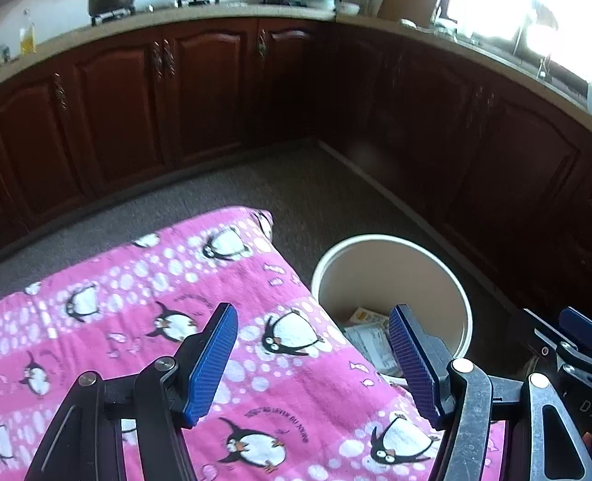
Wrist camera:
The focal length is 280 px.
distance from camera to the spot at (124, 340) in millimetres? approximately 238 mm
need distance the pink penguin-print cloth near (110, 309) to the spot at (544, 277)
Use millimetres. approximately 1174 mm
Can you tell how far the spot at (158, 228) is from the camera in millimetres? approximately 1076 mm
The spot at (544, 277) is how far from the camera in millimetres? approximately 710 mm
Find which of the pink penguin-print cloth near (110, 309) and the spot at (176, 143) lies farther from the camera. the spot at (176, 143)
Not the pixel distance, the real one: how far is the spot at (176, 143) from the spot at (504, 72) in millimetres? approximately 1293 mm
